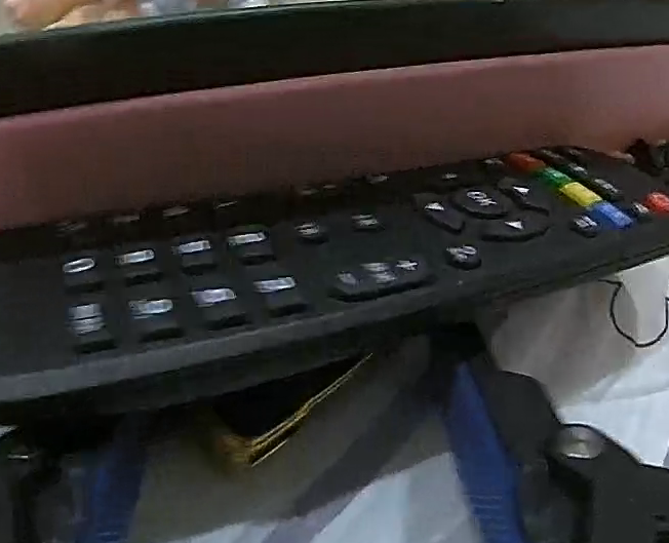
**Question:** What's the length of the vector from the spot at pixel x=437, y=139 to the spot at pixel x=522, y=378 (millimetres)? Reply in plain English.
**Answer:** The real-world distance between the spot at pixel x=437, y=139 and the spot at pixel x=522, y=378 is approximately 51 mm.

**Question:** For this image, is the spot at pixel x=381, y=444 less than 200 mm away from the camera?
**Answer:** Yes.

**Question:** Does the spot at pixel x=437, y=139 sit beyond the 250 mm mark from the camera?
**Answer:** No.

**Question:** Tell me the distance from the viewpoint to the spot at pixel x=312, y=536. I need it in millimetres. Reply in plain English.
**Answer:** The spot at pixel x=312, y=536 sits 105 mm from the camera.

